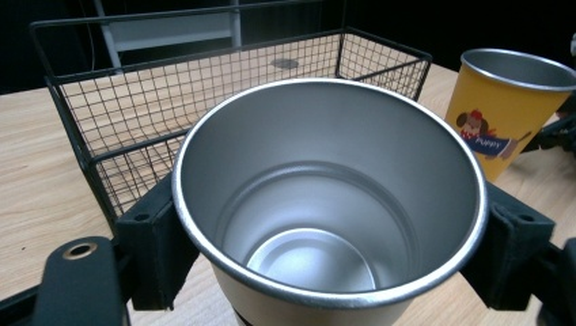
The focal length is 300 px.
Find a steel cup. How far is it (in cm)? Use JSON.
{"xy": [329, 204], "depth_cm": 12.1}
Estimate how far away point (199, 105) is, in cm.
38.3
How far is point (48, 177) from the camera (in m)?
0.27
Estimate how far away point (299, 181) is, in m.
0.12
